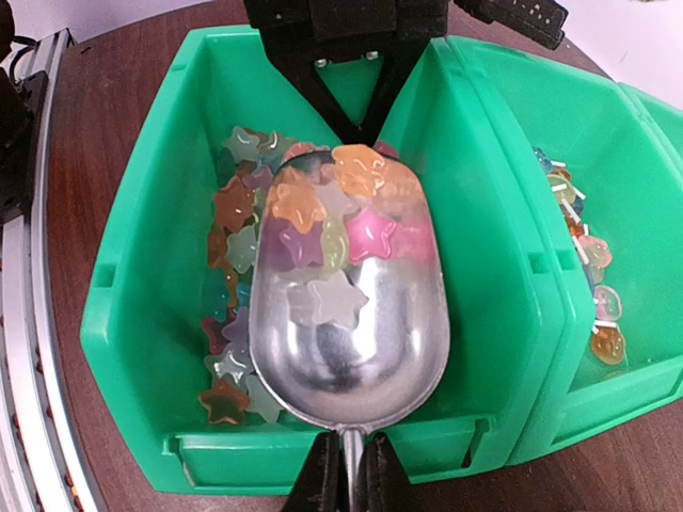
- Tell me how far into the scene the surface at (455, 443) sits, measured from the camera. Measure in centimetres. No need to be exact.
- I'd say 10 cm.
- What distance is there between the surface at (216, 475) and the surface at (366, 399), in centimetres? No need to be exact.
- Just about 5 cm.
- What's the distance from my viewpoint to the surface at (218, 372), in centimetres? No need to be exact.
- 13 cm from the camera.
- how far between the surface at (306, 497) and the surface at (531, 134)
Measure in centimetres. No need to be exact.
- I get 21 cm.
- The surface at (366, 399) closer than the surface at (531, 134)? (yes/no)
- Yes
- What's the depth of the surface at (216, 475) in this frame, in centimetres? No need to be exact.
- Its depth is about 9 cm.
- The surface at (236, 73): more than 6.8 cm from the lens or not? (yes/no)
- Yes
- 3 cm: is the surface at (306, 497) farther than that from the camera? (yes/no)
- Yes
